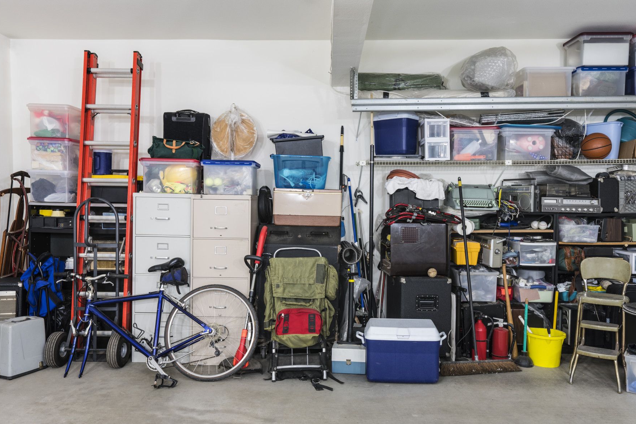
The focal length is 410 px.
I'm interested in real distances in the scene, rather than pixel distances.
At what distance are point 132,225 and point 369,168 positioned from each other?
224 cm

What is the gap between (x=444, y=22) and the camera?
3673 mm

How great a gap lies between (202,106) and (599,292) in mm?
3943

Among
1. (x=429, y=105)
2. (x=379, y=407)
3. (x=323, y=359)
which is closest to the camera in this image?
(x=379, y=407)

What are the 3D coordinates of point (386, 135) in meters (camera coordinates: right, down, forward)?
(0.64, -0.71, 3.78)

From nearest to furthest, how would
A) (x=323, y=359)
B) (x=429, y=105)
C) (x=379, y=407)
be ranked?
(x=379, y=407)
(x=323, y=359)
(x=429, y=105)

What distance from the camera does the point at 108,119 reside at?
13.7 feet

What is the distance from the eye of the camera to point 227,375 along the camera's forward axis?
9.91 feet

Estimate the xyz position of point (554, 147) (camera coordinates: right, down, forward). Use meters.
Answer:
(2.22, -0.60, 3.75)

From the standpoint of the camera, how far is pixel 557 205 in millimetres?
3569

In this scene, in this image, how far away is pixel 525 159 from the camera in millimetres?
3685

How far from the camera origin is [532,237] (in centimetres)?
369

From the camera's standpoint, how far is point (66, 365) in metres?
3.27

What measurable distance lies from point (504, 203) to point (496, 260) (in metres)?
0.56

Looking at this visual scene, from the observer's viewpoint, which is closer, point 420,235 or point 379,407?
point 379,407

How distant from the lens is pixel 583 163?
3.69 meters

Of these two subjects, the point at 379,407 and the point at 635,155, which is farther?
the point at 635,155

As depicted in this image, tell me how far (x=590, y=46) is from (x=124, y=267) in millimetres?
4667

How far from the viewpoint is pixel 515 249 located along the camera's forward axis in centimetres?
364

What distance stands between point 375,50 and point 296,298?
8.46 feet

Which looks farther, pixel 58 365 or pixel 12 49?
pixel 12 49

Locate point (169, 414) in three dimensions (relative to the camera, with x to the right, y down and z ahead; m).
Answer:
(-0.92, 1.25, 2.55)

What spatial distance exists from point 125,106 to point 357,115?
7.01 ft
